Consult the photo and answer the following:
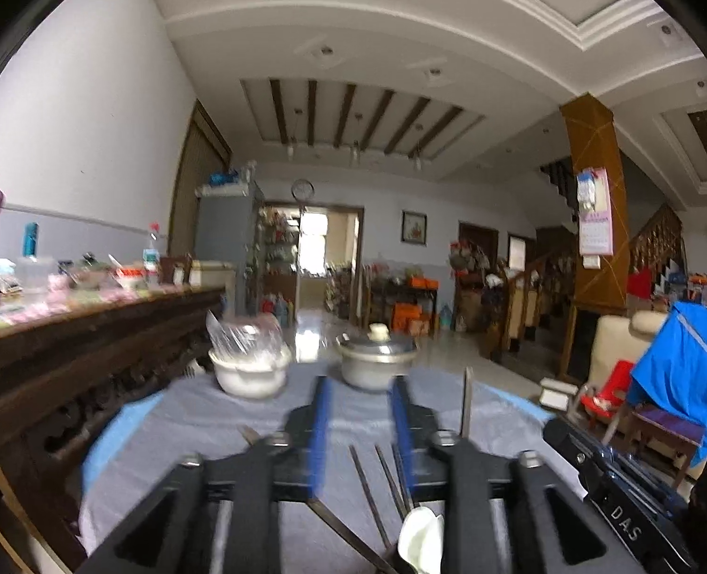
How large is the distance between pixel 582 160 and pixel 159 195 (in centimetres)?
362.5

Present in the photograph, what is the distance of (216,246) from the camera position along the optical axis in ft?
9.31

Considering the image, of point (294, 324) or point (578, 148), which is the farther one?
point (294, 324)

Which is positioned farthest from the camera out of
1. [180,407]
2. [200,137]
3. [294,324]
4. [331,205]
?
[331,205]

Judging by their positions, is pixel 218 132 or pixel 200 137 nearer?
pixel 200 137

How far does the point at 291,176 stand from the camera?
465.4 centimetres

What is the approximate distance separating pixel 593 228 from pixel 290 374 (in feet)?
7.78

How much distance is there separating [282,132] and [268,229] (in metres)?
1.79

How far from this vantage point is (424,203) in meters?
5.03

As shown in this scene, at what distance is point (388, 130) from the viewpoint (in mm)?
3443

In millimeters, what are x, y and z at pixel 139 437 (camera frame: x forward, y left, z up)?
(310, 339, -226)

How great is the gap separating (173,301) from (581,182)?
2.70 meters

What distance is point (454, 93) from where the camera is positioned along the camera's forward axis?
2.23 meters

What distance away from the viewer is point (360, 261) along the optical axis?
493.4 cm

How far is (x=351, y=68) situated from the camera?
2.03 meters

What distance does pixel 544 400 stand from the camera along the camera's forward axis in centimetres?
165.0

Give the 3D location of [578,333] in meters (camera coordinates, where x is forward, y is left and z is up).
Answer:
(1.820, -1.862, -0.344)

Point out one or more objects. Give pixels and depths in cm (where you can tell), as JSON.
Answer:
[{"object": "white spoon", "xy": [417, 541], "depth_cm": 11.5}, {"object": "dark carved sideboard", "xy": [77, 345]}, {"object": "flat blade", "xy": [344, 528]}, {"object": "white bowl", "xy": [251, 369], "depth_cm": 51.3}, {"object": "grey-clothed table", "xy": [194, 425], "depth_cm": 39.5}, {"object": "slim utensil", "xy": [466, 401], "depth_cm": 18.6}]
